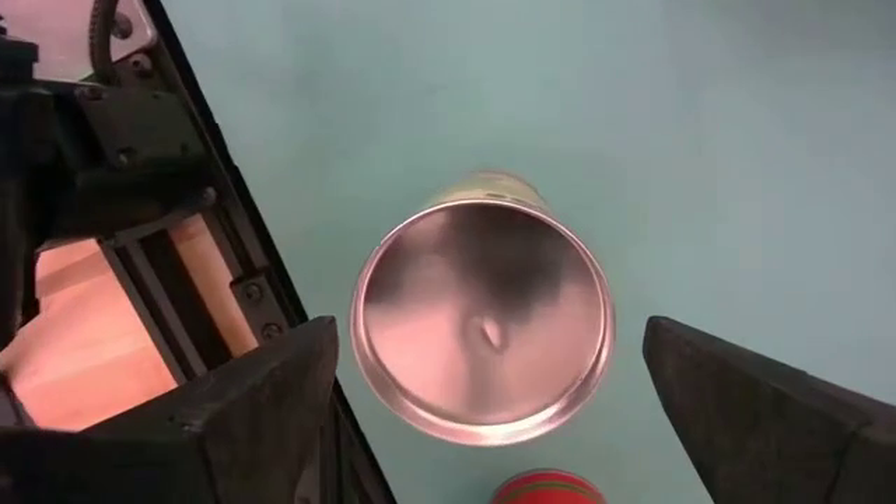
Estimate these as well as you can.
The silvery can seen at column 483, row 322 — depth?
a: 25.9 centimetres b: 11.9 centimetres
b
